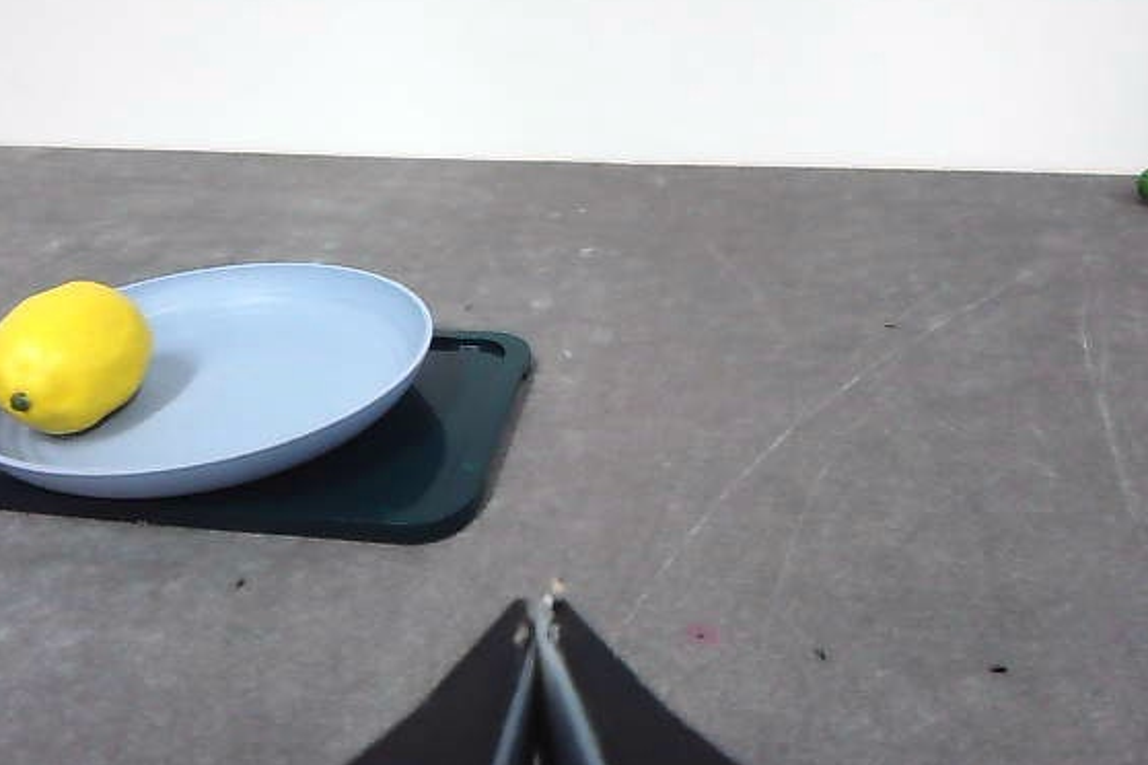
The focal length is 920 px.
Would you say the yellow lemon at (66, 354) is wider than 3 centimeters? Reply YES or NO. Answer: YES
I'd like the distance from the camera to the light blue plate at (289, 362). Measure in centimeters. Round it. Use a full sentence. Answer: From the viewpoint of this photo, the light blue plate at (289, 362) is 44 centimeters away.
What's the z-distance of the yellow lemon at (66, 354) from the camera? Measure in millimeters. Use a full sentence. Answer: The distance between the lens and the yellow lemon at (66, 354) is 367 millimeters.
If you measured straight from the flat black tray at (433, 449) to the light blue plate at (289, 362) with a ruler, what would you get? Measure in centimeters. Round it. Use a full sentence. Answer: The distance from the flat black tray at (433, 449) to the light blue plate at (289, 362) is 10 centimeters.
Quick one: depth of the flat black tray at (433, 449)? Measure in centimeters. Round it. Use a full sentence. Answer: The distance from the camera to the flat black tray at (433, 449) is 38 centimeters.
